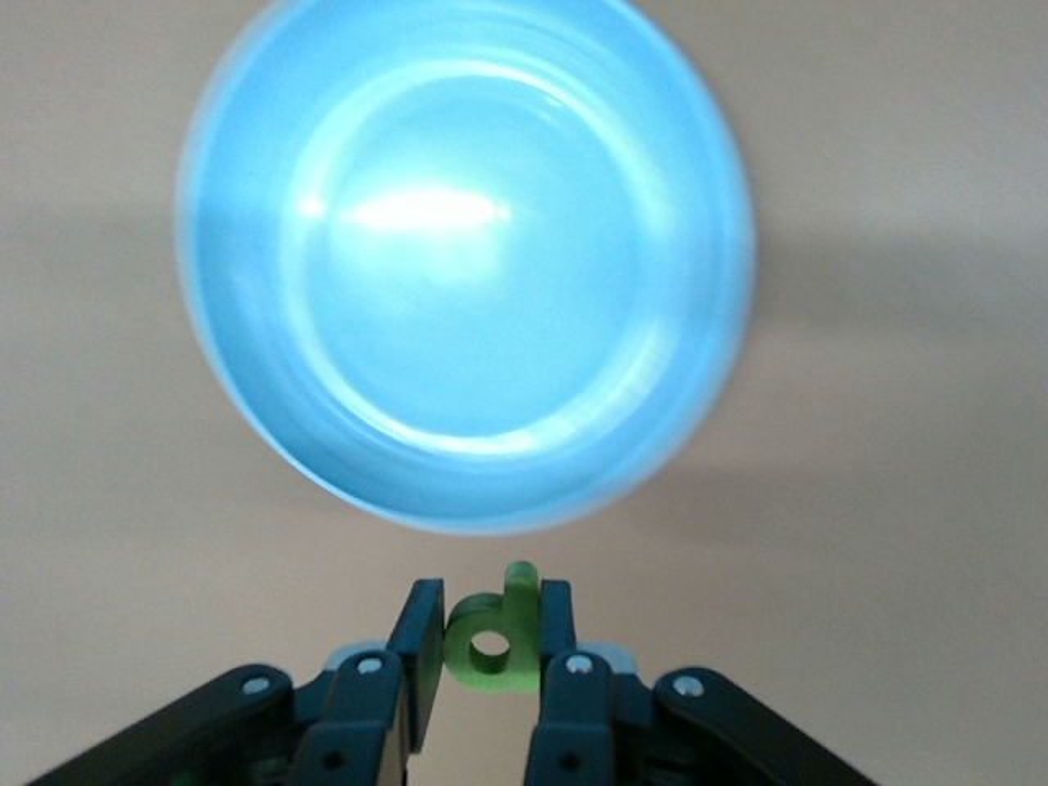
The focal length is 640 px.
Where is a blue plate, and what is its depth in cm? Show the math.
Location: (467, 230)
Edge pixels: (182, 266), (752, 266)
Span in the image = 752 - 182 = 570 px
True span ≈ 21.2 cm
Depth = focal length × true span / span in the image = 640 × 21.2 / 570 = 23.8 cm
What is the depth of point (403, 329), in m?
0.249
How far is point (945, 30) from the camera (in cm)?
20.8
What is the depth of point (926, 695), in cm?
27.3
